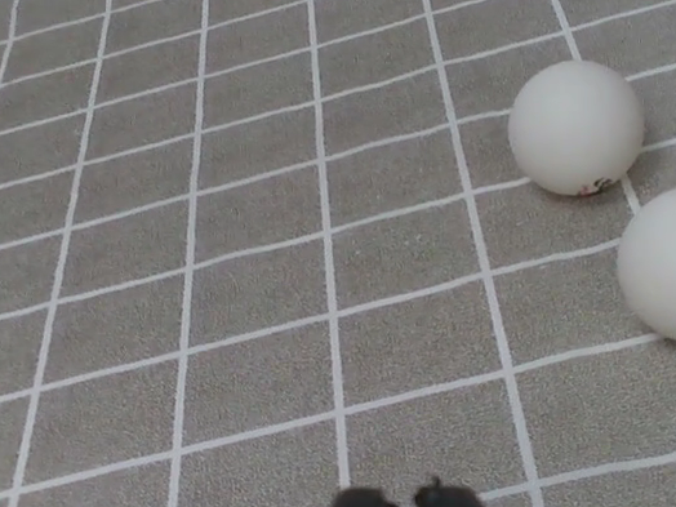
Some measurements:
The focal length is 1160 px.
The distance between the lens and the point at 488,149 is 15.3 inches.
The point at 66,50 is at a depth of 20.6 inches.
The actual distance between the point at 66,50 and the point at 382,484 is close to 11.8 inches.
